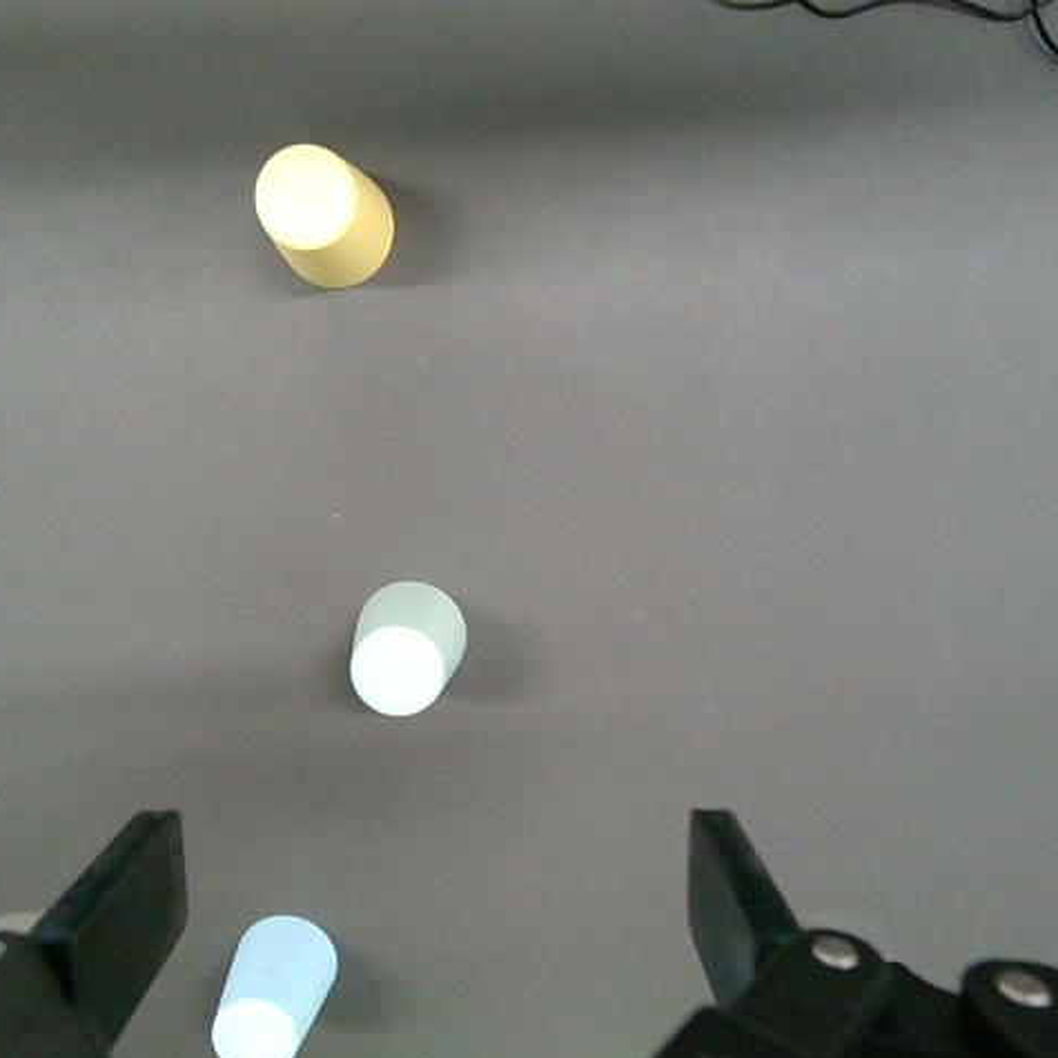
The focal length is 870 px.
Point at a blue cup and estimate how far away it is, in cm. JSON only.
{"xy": [272, 996], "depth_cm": 56.1}
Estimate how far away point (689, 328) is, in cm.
56.3
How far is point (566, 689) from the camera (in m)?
0.605
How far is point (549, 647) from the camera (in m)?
0.600
